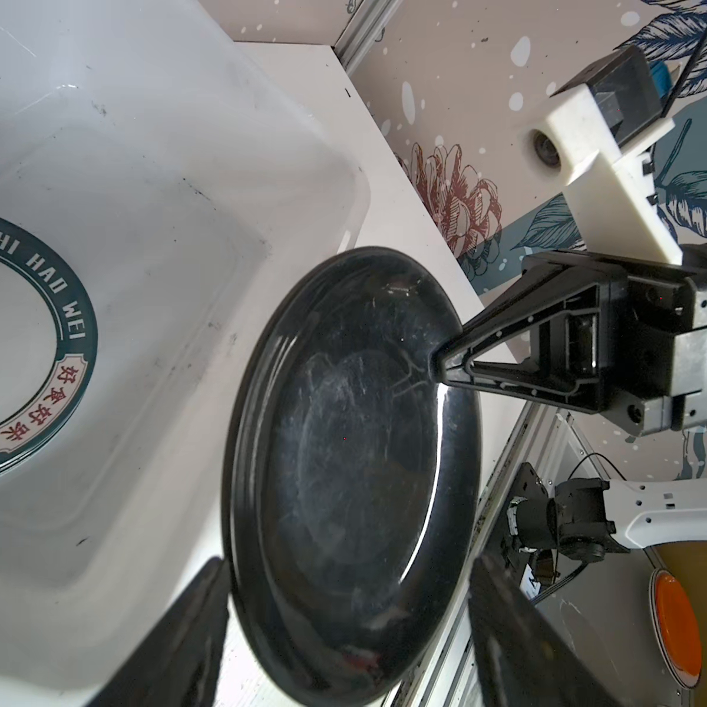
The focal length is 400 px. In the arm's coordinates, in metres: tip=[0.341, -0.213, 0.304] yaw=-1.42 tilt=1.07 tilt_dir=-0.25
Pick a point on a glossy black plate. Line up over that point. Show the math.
Glossy black plate: pixel (353, 452)
Where the gripper would land: (283, 572)
Error right in the image ≈ 0.032 m
Error up in the image ≈ 0.039 m
Image right, in the arm's axes = (cos(yaw), sin(yaw)) = (cos(-1.42), sin(-1.42)) = (0.150, -0.989)
Image up, in the arm's axes = (-sin(yaw), cos(yaw)) = (0.989, 0.150)
Move = error right · image right + error up · image up = 0.032 · (0.150, -0.989) + 0.039 · (0.989, 0.150) = (0.043, -0.026) m
New position = tip + move = (0.341, -0.213) + (0.043, -0.026) = (0.384, -0.239) m
Distance to move = √(0.043² + (-0.026)²) = 0.050 m
Lined up to begin with (within 0.02 m)? 0.050 ≥ 0.02, so no
